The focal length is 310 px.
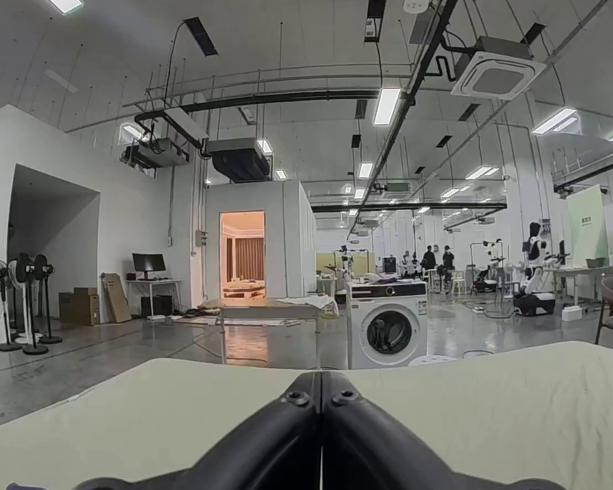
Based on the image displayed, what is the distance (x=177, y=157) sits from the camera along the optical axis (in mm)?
6351

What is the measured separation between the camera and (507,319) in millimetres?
4305

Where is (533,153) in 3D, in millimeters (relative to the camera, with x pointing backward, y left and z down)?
(-6247, -5659, -2268)

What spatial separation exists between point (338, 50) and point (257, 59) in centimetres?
169.6

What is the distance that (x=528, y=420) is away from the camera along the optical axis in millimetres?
575

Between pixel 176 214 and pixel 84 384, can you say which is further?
pixel 176 214

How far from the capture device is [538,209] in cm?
612.4

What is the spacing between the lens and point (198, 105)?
476.4 cm

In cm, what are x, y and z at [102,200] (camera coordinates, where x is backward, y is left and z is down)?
(-491.9, 372.8, -79.5)

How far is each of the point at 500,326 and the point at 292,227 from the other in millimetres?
4982

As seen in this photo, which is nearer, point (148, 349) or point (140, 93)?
point (148, 349)

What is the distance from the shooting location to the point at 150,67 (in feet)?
18.605

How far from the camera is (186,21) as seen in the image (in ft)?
14.691

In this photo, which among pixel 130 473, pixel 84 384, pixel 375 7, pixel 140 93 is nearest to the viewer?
pixel 130 473

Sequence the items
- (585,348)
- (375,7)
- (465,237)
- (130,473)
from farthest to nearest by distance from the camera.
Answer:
(465,237) → (375,7) → (585,348) → (130,473)

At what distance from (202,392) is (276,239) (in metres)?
6.508

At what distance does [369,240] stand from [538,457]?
8.320m

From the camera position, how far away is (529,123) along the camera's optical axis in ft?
20.812

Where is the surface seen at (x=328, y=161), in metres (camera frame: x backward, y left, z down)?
(-9.563, -0.684, -2.618)

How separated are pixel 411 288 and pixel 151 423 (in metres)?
1.999

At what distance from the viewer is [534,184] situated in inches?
243.95

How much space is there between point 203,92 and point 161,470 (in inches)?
307.30

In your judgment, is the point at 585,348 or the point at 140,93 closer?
the point at 585,348
